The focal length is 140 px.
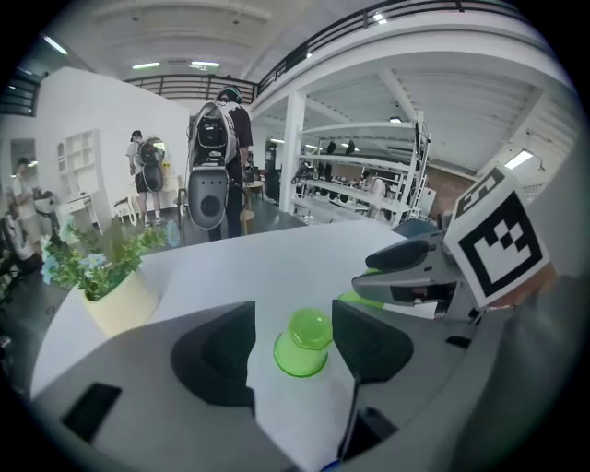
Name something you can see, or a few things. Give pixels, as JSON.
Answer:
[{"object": "potted plant", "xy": [105, 277]}]

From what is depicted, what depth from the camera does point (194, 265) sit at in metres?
0.28

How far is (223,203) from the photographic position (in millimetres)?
1022

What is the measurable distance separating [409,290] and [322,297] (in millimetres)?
171

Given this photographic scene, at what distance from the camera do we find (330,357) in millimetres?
147

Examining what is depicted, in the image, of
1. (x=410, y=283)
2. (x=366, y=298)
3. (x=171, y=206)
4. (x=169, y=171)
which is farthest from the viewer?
(x=171, y=206)

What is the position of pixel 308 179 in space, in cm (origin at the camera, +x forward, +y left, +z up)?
(248.5, -30.4, 97.4)

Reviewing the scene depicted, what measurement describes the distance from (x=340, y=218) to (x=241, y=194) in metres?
1.57

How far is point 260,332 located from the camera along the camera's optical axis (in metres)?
0.18

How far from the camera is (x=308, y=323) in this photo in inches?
5.01

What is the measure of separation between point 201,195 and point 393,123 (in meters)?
1.94

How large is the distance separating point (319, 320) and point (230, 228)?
131.0 cm

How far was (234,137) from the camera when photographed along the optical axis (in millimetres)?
863

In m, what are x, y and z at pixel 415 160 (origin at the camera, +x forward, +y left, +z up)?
(0.965, -1.143, 0.660)

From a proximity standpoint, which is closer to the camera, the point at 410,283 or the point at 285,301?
the point at 410,283

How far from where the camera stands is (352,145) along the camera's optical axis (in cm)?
206.0

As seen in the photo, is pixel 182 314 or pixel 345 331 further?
pixel 182 314

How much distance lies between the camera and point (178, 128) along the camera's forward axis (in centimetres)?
191.3
